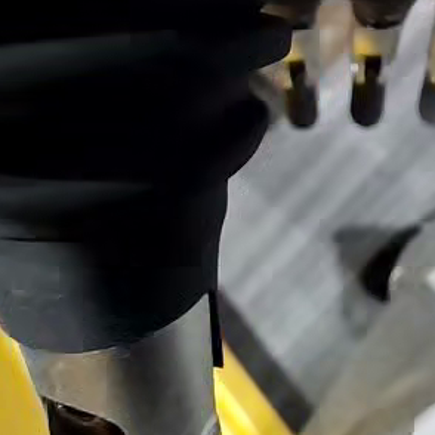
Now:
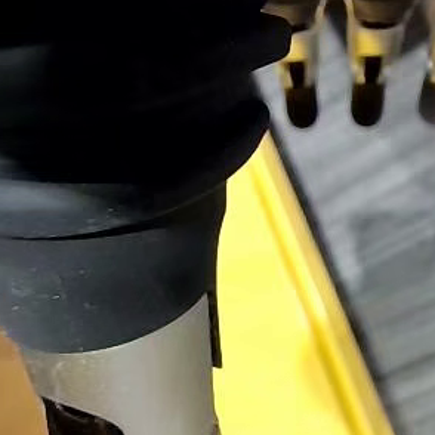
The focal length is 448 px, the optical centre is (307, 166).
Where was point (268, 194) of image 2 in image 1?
hidden
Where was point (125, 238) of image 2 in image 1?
on the gripper
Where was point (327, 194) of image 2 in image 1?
[241, 273]
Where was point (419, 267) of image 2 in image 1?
[344, 315]
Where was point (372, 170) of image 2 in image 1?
[275, 238]
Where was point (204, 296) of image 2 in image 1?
on the gripper
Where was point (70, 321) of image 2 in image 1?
on the gripper
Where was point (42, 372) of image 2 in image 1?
on the gripper
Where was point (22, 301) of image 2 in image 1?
on the gripper
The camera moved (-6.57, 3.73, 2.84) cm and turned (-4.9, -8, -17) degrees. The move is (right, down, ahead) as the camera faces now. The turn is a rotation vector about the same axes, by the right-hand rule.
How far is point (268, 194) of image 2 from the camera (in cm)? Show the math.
In image 1: hidden, so can't triangulate
Depth by eye ≈ 47.8 cm
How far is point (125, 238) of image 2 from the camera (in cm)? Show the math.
In image 1: it moves with the camera, so can't triangulate
Depth by eye ≈ 6.4 cm
